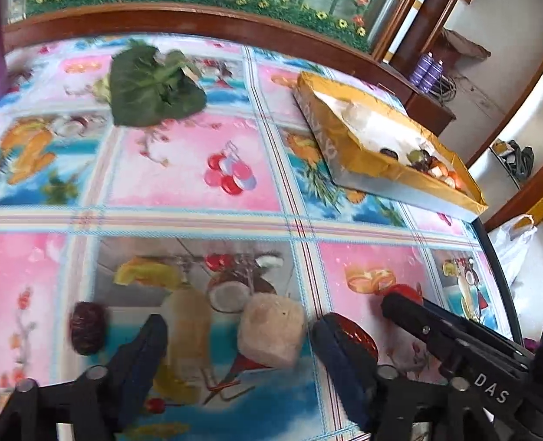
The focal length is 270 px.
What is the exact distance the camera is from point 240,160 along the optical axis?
21.7 centimetres

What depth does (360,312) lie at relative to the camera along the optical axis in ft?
0.555

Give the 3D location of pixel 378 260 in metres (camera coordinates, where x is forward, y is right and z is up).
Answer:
(0.206, 0.089, -0.031)

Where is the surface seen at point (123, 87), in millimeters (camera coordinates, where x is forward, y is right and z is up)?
(183, -122, 119)

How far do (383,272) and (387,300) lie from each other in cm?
4.5

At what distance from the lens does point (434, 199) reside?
0.888 ft

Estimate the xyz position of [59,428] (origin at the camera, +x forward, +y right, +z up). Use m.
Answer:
(0.066, -0.100, -0.098)

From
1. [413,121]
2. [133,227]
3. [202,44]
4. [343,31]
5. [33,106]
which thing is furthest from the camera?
[343,31]

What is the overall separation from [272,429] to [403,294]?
0.441 ft

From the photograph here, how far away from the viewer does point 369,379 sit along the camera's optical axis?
0.233ft

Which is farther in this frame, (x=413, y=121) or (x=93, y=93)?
(x=413, y=121)

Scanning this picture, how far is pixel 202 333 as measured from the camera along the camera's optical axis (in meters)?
0.127

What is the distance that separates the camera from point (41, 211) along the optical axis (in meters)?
0.128

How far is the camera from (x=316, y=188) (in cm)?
23.0

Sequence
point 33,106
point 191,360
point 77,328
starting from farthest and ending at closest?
point 33,106
point 191,360
point 77,328

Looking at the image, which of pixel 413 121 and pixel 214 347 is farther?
pixel 413 121

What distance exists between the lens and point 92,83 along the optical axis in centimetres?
23.2

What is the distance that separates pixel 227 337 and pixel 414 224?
0.754 feet

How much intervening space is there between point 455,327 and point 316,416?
0.091 metres

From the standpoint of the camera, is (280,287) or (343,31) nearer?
(280,287)

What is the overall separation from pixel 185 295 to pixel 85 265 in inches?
2.43

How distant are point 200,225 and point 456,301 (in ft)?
0.844

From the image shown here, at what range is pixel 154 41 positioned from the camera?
31.1cm
